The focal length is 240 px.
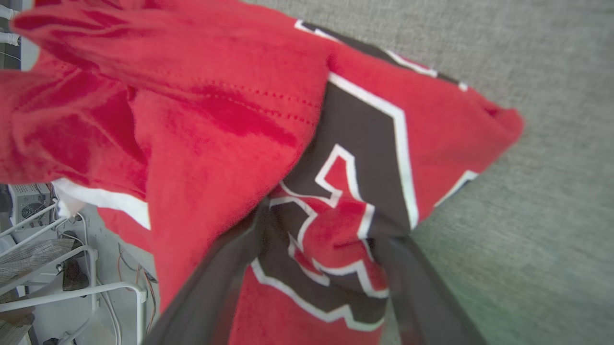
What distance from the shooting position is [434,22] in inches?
2.47

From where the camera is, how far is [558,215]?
0.189ft

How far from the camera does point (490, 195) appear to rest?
6.4 cm

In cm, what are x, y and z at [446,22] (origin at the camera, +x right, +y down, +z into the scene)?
(3.8, -4.0, 6.1)

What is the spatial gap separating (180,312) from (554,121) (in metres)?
0.102

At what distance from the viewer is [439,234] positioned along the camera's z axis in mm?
72

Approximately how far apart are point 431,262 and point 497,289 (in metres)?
0.019

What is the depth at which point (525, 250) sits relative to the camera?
0.063 metres

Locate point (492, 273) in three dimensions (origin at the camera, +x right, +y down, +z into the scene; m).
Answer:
(0.055, 0.030, 0.067)

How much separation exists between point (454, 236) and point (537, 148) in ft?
0.105

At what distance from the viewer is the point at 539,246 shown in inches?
2.39

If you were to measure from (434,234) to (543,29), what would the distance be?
0.060 m

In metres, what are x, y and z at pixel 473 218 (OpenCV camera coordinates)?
(0.049, 0.014, 0.067)

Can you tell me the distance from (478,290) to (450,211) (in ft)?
0.087

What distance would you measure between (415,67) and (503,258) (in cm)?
6.0

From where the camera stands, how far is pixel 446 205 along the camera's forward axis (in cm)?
7.0

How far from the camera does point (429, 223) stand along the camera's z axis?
0.244 feet

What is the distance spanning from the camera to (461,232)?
0.069m
